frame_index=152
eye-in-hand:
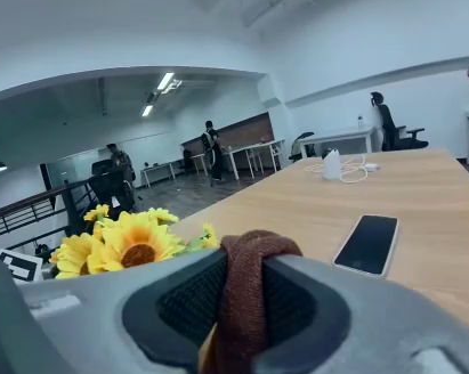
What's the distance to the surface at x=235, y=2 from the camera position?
Approx. 1.94m
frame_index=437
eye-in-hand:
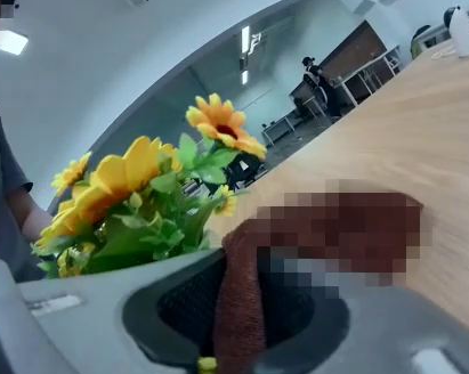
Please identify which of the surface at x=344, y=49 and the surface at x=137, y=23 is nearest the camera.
The surface at x=137, y=23
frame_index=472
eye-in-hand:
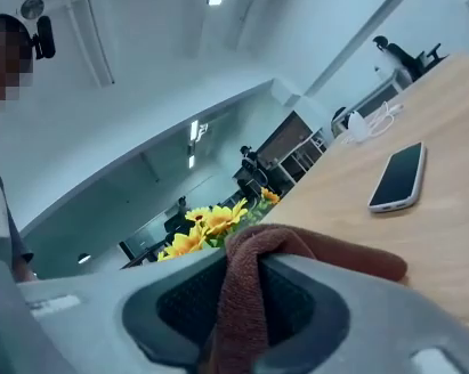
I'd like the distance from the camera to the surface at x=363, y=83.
Approx. 2.11m
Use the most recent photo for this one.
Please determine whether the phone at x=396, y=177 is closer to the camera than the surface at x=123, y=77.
Yes
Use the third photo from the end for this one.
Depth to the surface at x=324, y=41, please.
Approx. 2.03m
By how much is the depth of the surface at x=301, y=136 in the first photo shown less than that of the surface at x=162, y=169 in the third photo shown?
2.45m
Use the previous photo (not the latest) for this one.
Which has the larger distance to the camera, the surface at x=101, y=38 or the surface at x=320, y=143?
The surface at x=101, y=38
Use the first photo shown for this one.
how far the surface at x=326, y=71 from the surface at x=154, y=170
Approx. 5.70m
